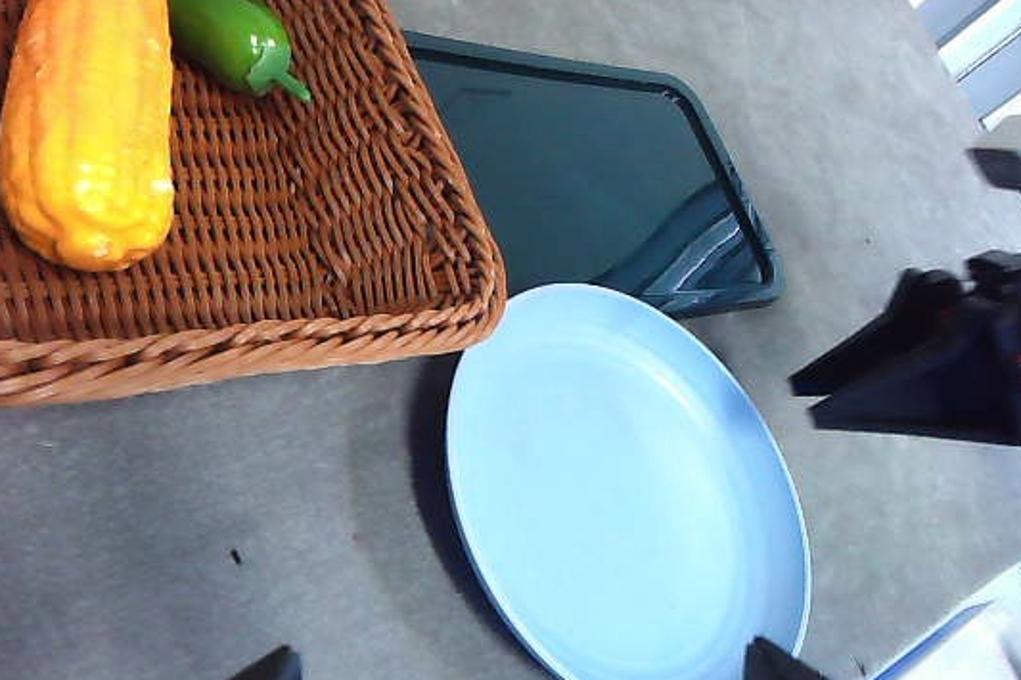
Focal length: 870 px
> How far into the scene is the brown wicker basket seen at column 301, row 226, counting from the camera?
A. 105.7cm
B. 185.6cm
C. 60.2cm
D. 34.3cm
D
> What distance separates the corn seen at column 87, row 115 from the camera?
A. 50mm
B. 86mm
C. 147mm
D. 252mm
D
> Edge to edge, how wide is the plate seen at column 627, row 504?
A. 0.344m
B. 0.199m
B
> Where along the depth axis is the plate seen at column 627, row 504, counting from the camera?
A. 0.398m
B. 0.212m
A
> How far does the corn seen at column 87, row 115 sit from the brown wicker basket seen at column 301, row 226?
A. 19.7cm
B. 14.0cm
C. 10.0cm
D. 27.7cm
C
